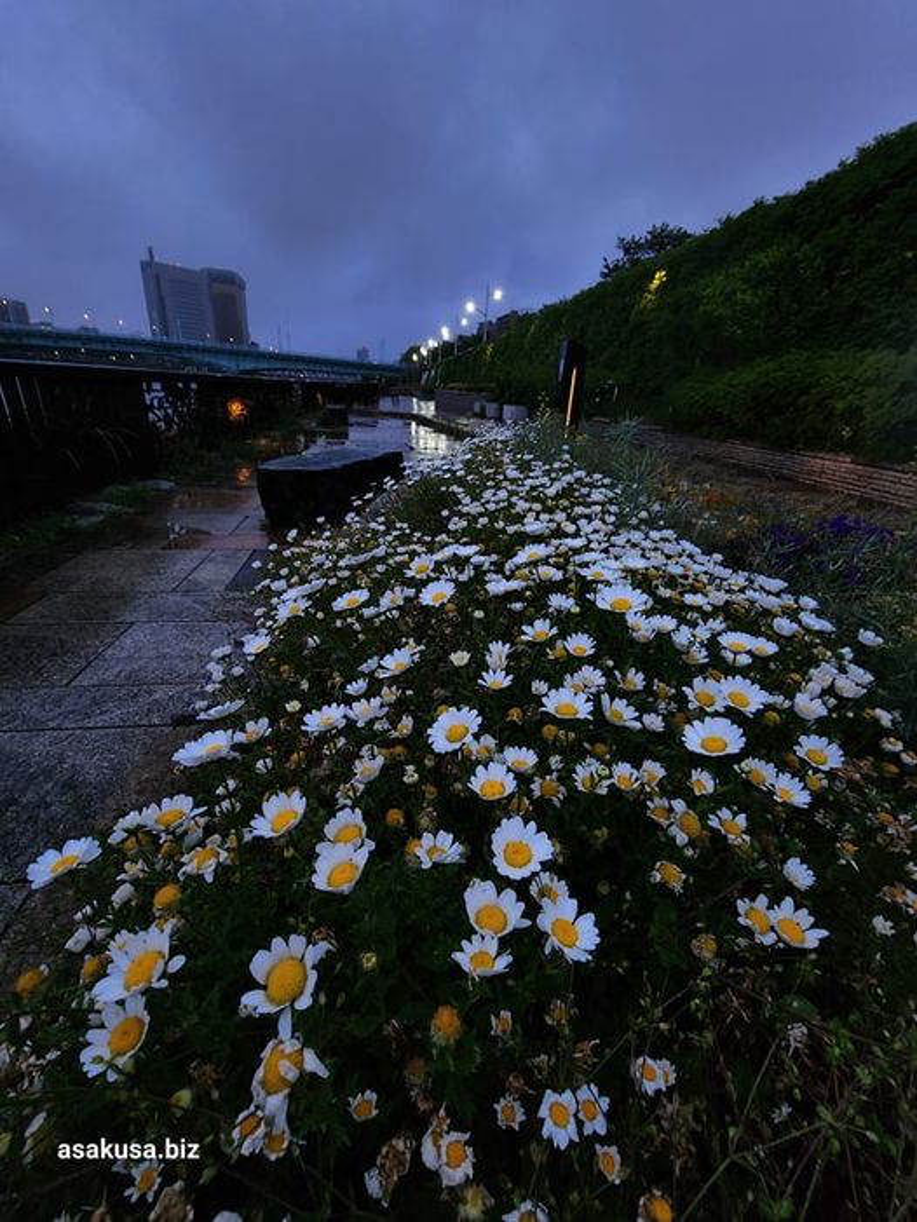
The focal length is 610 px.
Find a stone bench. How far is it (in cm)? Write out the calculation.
Location: (323, 482)
Edges: (262, 499), (403, 459)
Size in the image = sqrt((403 - 262)^2 + (499 - 459)^2) = 147 px
Actual size ≈ 112.1 cm
Depth = focal length * actual size / size in the image = 610 * 112.1 / 147 = 465.2 cm
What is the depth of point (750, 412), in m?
6.372
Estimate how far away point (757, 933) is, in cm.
150.2
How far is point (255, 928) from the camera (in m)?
1.542
